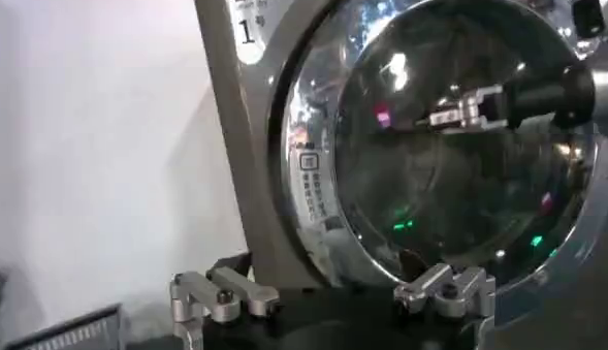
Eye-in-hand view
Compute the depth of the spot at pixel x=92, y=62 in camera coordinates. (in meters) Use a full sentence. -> Measured from the camera, the spot at pixel x=92, y=62 is 1.052 meters away.
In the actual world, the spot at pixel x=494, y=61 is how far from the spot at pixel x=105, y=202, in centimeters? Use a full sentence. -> The 3D distance between the spot at pixel x=494, y=61 and the spot at pixel x=105, y=202 comes to 111.8 centimeters.
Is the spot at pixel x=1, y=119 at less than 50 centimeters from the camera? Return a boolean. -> False
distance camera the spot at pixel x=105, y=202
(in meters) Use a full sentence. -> From the viewpoint of this photo, the spot at pixel x=105, y=202 is 1.091 meters away.
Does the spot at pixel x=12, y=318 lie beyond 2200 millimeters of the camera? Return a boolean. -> False
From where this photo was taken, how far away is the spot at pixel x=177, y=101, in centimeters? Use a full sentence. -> From the lens, the spot at pixel x=177, y=101 is about 106.4 centimeters away.
